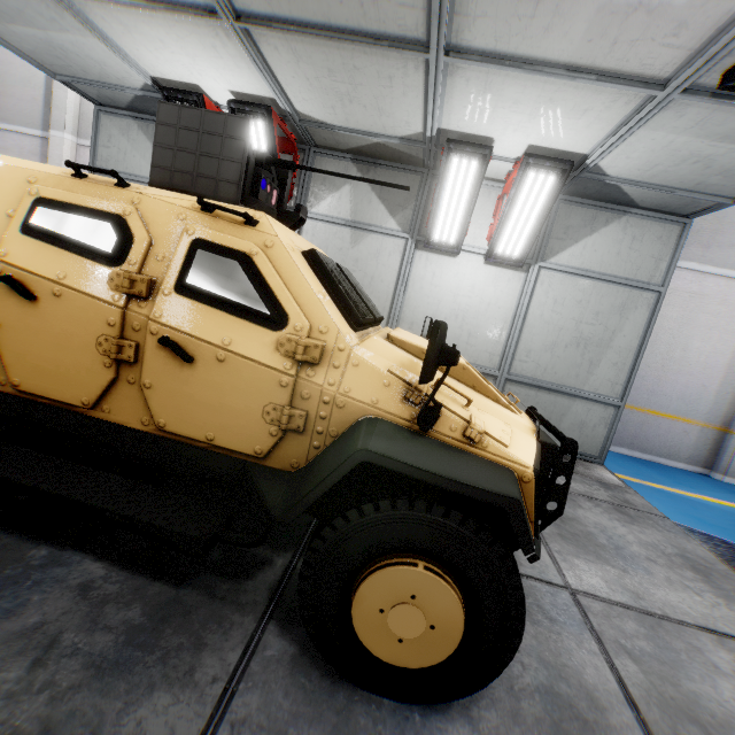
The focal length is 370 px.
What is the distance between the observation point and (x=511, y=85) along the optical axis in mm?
3543

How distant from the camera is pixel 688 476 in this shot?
746cm

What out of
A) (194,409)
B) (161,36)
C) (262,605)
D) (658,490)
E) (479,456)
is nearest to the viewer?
(479,456)

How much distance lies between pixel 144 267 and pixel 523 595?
2.39m

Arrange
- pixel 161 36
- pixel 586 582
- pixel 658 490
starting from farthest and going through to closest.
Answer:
pixel 658 490 > pixel 161 36 > pixel 586 582

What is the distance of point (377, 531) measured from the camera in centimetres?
158

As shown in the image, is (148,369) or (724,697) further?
(724,697)

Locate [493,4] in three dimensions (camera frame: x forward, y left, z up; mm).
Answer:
(2703, -925, 2674)

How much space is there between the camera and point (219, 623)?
1882 millimetres

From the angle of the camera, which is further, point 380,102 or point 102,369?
point 380,102

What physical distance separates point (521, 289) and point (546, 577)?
4410mm

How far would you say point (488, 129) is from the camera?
441cm

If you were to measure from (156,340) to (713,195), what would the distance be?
6.59 metres

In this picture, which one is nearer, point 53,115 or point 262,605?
point 262,605

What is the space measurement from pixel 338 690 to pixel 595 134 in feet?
17.6

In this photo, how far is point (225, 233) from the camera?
1.96 m

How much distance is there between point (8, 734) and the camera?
4.25 ft

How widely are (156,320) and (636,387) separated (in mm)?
9020

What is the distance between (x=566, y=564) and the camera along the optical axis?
10.1 ft

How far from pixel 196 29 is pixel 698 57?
14.8 feet

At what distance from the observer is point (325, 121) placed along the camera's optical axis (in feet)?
17.0

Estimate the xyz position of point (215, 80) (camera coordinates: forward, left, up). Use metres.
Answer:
(4.77, 1.97, 3.72)

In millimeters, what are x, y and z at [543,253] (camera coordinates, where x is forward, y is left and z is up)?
(5867, -2814, 1824)
